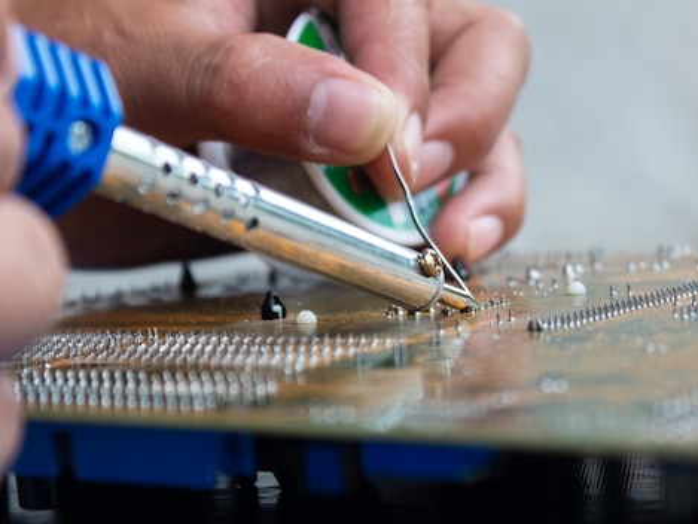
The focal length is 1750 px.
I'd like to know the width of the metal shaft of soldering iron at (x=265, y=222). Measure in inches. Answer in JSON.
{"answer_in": 0.4}

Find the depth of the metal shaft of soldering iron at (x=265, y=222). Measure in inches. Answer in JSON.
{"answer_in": 12.6}

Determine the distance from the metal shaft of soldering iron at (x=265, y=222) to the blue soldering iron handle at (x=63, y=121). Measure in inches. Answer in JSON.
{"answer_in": 2.2}

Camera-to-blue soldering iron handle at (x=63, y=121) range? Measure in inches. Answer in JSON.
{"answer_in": 10.7}

